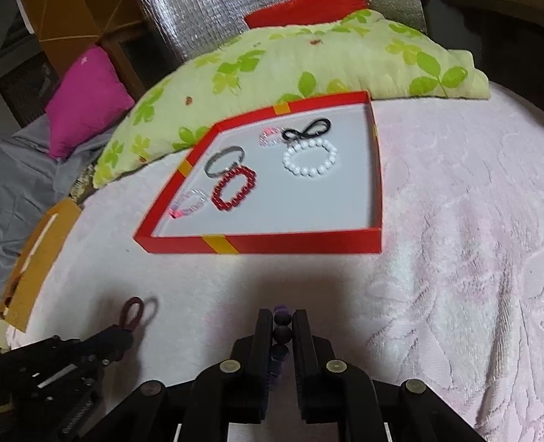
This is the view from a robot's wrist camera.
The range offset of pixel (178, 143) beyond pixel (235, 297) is 26.9 cm.
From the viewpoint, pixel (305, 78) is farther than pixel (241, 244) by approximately 14.6 cm.
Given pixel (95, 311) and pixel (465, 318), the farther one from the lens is pixel (95, 311).
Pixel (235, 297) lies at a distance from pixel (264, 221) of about 8.0 cm.
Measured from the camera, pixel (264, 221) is 25.1 cm away.
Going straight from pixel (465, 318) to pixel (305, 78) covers 38.6 cm.
